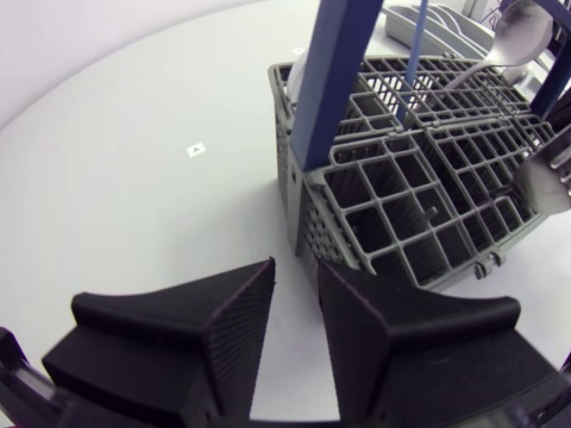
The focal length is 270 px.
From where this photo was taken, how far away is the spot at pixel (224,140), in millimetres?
272

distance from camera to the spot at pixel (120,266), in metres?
0.207

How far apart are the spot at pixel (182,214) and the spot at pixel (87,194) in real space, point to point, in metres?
0.129

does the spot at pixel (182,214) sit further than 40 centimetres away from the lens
No.

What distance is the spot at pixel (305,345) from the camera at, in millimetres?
185

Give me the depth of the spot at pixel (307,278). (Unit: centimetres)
20.8

